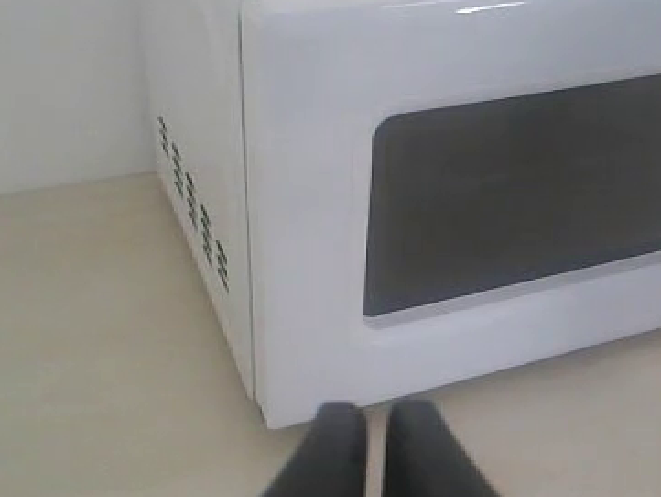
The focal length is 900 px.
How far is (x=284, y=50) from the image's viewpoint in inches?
14.51

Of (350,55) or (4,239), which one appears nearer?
(350,55)

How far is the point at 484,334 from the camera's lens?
51.0 cm

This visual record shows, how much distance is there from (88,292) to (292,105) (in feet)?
0.96

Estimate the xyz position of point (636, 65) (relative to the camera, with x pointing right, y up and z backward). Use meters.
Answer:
(0.147, 0.088, -0.428)

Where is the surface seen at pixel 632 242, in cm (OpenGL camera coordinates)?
(17.6, 0.3, -51.5)

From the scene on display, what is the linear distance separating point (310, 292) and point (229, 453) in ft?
0.39

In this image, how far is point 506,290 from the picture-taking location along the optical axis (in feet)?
1.64

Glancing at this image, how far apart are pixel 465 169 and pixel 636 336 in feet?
0.75

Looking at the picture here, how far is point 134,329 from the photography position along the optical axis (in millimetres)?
590

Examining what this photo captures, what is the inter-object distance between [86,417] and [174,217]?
0.20 meters

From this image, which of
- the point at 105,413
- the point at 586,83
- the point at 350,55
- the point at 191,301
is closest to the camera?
the point at 350,55

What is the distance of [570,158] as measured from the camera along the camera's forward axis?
45.5 centimetres

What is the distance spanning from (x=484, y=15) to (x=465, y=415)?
0.25 meters

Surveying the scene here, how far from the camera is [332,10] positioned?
0.36 meters

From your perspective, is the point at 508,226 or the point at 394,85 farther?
the point at 508,226

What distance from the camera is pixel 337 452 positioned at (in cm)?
9.9

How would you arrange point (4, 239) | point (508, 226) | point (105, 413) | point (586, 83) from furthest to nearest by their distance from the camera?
1. point (4, 239)
2. point (105, 413)
3. point (508, 226)
4. point (586, 83)

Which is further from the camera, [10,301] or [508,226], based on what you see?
[10,301]

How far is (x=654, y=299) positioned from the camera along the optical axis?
549 millimetres

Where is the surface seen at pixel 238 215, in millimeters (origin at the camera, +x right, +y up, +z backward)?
(-46, 16, -455)

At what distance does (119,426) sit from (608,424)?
0.930 feet

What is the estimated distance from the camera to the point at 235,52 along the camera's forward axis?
1.307 ft
